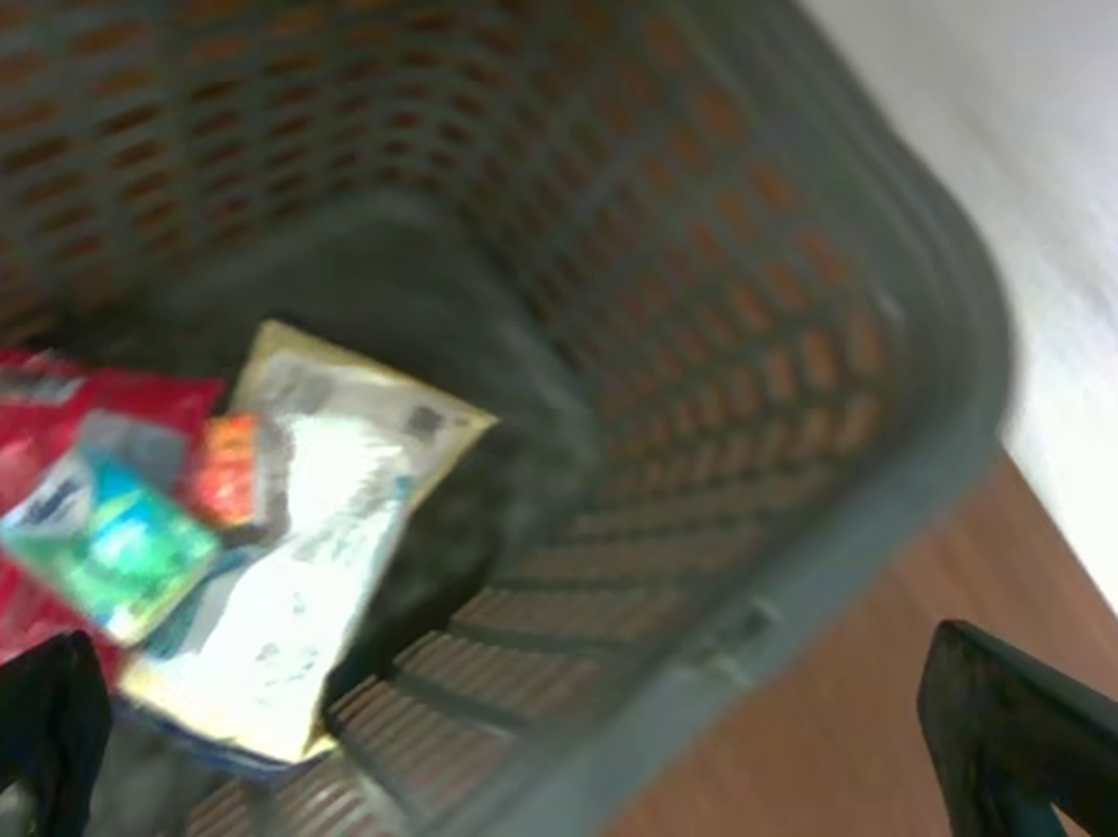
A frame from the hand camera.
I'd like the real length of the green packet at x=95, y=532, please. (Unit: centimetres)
7.6 cm.
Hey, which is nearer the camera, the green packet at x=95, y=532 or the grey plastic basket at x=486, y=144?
The green packet.
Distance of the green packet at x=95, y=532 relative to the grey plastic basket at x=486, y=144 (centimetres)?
26.3 cm.
